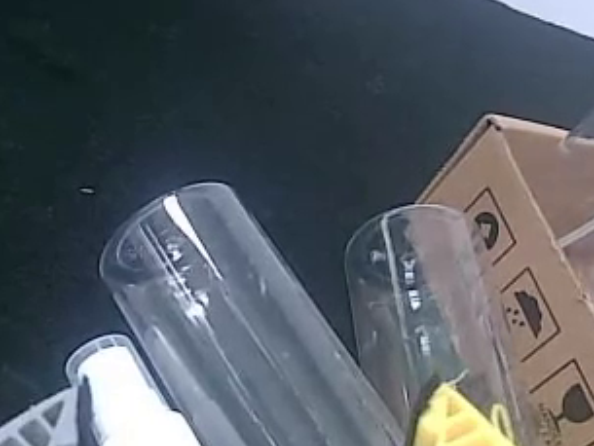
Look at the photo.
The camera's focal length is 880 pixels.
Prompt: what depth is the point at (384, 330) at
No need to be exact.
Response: Along the camera's viewing axis, the point at (384, 330) is 250 millimetres out.

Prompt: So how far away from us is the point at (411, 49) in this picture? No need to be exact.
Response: From the lens, the point at (411, 49) is about 397 millimetres away.

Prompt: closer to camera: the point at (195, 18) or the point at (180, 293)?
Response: Comparing the point at (195, 18) with the point at (180, 293), the nearer to the camera is the point at (180, 293).

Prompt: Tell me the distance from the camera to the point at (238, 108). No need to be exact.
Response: From where the picture was taken, the point at (238, 108) is about 311 millimetres away.

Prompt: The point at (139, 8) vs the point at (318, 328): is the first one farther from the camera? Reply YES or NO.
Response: YES.

